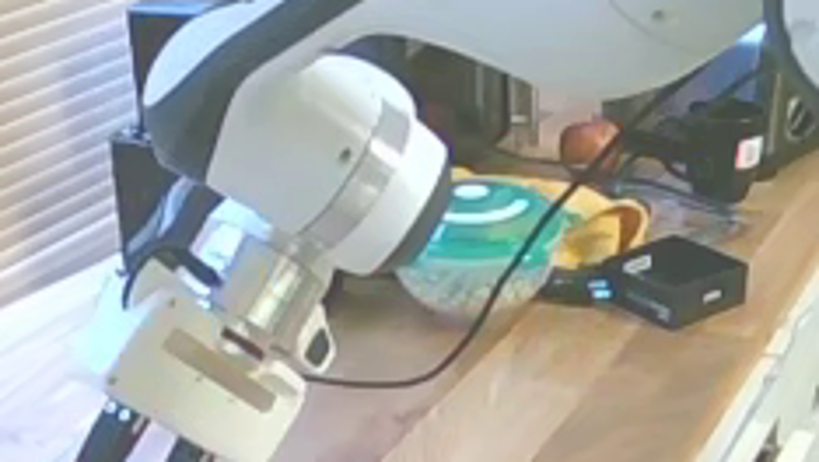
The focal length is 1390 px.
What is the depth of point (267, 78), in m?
0.69
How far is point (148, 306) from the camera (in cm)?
77.1
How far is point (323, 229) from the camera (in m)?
0.75
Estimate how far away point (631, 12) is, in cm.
55.3
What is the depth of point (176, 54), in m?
0.72
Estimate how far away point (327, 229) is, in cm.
75.1
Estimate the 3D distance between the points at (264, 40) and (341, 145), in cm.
8.6
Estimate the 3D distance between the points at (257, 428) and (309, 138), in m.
0.24
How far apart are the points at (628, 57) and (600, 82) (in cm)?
2.4
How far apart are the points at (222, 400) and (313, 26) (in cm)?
28.3
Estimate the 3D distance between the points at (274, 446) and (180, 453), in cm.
7.2
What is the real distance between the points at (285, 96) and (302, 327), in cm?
17.8
